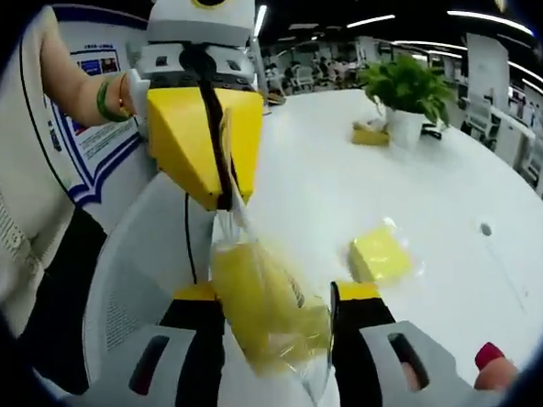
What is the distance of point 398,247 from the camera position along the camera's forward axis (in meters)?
0.246

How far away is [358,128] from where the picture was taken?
0.576 m

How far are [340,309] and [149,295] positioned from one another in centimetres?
31.0

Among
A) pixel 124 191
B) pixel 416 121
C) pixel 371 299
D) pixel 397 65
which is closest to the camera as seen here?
pixel 371 299

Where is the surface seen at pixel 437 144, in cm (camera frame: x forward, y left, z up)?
(52.9, -65.0, 22.9)

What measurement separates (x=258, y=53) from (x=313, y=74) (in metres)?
3.917

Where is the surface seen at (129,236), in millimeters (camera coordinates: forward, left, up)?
(266, 244, -59)

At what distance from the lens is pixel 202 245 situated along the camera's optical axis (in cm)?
39.0

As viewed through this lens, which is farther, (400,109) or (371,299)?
(400,109)

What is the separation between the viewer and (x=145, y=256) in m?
0.280

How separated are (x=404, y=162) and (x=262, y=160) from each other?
0.451 m

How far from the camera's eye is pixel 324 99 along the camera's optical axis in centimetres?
124.7

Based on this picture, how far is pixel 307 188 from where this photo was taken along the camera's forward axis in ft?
1.541

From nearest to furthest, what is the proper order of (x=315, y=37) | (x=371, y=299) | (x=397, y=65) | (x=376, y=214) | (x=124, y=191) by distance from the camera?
(x=371, y=299) < (x=376, y=214) < (x=397, y=65) < (x=124, y=191) < (x=315, y=37)

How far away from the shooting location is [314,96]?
4.570ft

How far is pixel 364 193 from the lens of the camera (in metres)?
0.411

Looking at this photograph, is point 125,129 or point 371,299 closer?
point 371,299

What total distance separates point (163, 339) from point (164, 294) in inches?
11.39

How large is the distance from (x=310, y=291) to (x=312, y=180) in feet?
0.975

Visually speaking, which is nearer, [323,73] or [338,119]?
[338,119]

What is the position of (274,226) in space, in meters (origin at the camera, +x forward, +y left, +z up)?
(0.394, -0.006, -0.048)

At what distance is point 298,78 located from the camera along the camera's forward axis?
4805 mm

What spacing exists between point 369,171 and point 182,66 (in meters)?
0.506
